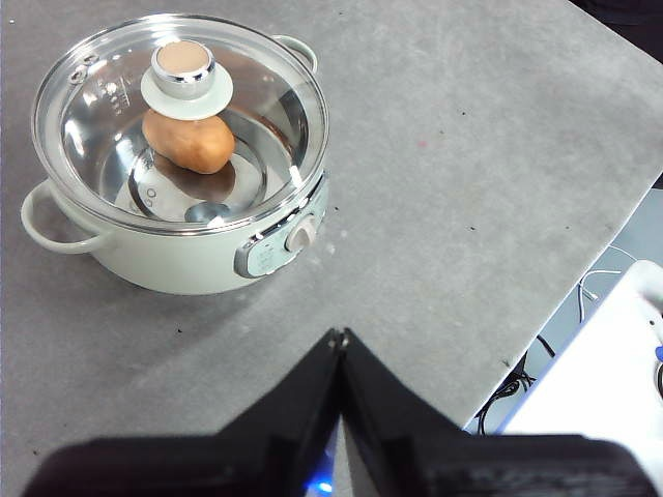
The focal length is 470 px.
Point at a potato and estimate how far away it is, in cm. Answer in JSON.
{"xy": [189, 141], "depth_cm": 43.4}
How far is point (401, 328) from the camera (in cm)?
48.8
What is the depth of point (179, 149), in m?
0.441
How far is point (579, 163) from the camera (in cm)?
63.1
